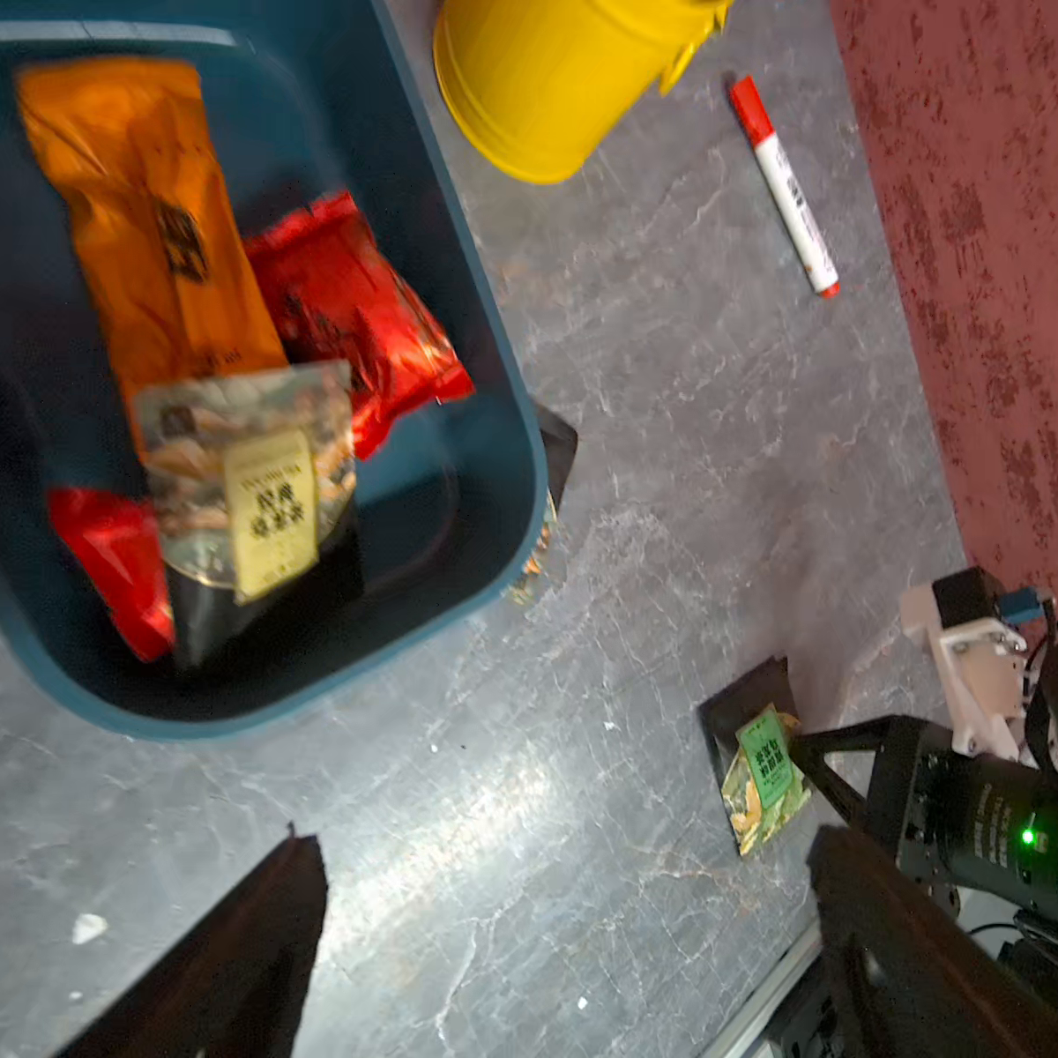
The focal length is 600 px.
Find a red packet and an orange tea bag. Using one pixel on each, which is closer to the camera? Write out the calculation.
Red packet: pixel (344, 306), depth ≈ 21.9 cm
Orange tea bag: pixel (115, 115), depth ≈ 19.7 cm
Depths: 19.7 < 21.9
Closer: orange tea bag
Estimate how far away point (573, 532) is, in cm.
31.2
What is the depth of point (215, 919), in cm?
7.5
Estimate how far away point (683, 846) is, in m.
0.336
